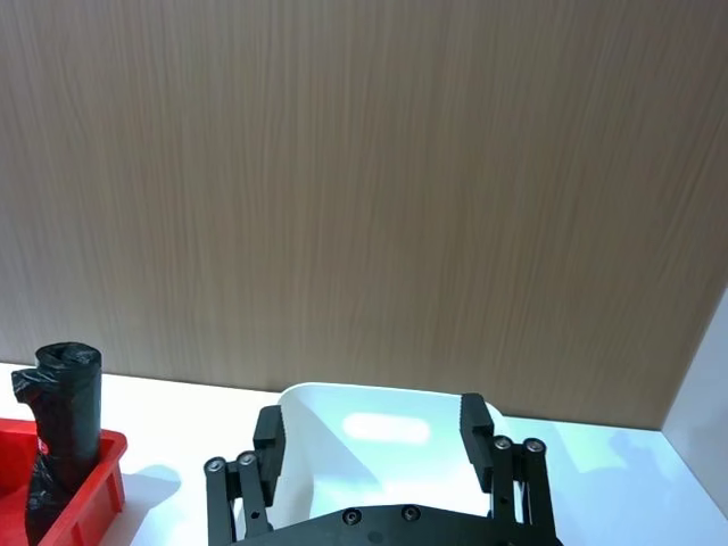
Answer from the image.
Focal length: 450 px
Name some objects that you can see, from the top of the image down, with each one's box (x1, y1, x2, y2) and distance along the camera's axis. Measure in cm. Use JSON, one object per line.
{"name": "black plastic bag roll", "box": [13, 342, 101, 546], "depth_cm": 32.1}
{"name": "white plastic bin", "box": [268, 383, 489, 528], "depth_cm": 41.7}

